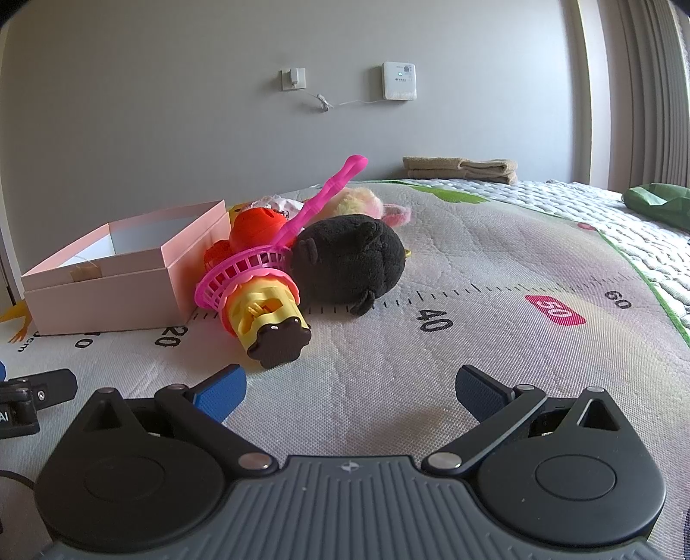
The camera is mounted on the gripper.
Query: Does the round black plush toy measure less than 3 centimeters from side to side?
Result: No
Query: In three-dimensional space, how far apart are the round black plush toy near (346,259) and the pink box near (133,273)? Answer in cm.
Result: Around 16.8 centimeters
